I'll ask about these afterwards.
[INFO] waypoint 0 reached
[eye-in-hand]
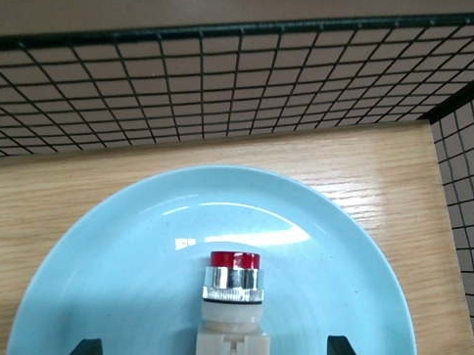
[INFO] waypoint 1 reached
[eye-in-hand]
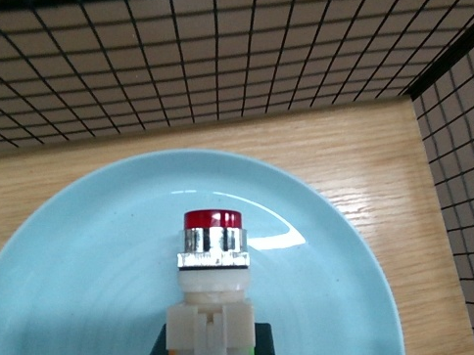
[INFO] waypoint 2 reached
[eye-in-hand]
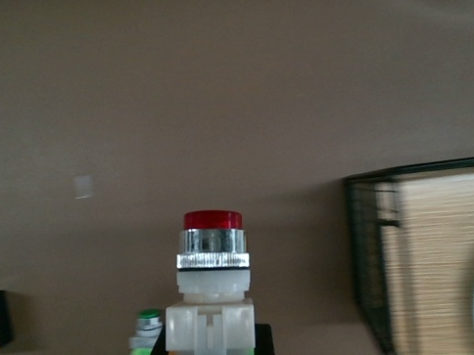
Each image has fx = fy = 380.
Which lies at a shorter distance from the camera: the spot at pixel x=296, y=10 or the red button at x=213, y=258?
the red button at x=213, y=258
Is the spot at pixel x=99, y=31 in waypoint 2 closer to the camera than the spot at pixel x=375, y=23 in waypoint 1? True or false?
false
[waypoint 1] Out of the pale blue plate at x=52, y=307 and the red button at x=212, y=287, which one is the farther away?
the pale blue plate
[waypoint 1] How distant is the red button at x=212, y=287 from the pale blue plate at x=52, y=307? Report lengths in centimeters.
8.7 centimetres
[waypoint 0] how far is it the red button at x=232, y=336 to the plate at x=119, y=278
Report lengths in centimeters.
6.4 centimetres
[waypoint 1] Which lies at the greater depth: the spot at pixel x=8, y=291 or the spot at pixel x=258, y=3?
the spot at pixel x=8, y=291
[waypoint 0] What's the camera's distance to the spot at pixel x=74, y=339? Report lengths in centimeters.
17.5 centimetres
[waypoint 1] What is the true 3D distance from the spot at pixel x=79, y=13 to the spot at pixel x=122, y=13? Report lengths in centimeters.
1.5 centimetres
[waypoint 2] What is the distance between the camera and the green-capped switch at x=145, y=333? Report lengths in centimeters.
47.3 centimetres
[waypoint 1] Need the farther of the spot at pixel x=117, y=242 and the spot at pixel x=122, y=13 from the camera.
the spot at pixel x=117, y=242
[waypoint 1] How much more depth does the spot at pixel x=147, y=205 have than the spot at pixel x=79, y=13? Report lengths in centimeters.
5.6 centimetres
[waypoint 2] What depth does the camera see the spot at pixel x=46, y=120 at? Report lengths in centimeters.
52.5 centimetres
